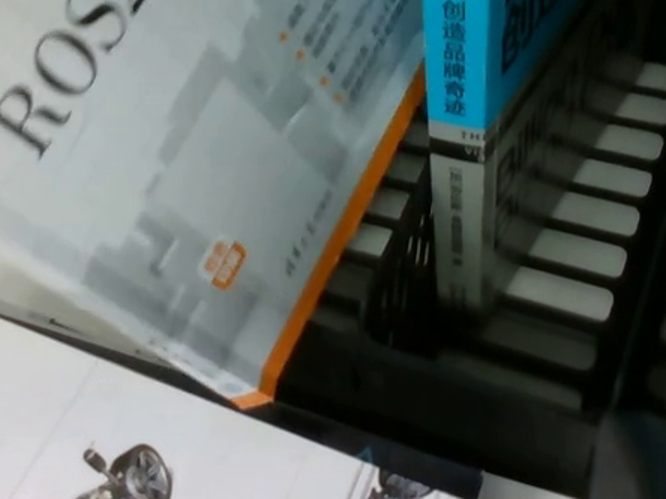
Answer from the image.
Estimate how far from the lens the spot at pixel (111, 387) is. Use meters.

Around 0.321 meters

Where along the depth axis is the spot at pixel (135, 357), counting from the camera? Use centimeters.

Around 34.4 centimeters

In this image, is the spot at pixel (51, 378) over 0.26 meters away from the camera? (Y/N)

Y

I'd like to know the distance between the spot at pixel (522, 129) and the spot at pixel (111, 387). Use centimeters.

Around 17.3 centimeters

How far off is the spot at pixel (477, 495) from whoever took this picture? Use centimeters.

Around 29.6 centimeters

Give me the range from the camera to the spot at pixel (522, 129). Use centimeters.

Around 32.9 centimeters

